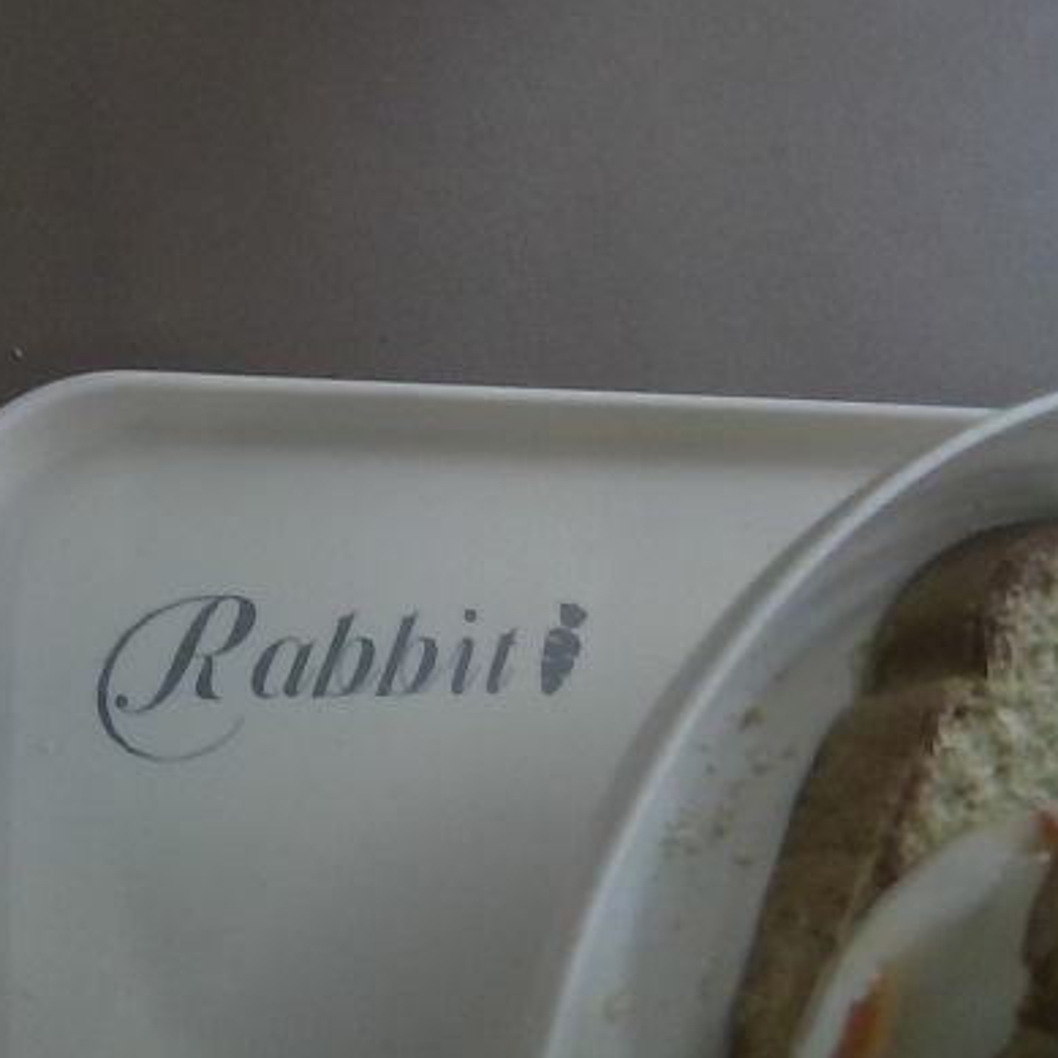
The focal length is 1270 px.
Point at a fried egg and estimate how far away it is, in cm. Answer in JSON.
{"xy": [909, 1007], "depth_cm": 15.7}
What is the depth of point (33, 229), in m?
0.225
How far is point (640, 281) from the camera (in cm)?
25.7
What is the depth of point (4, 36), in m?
0.229
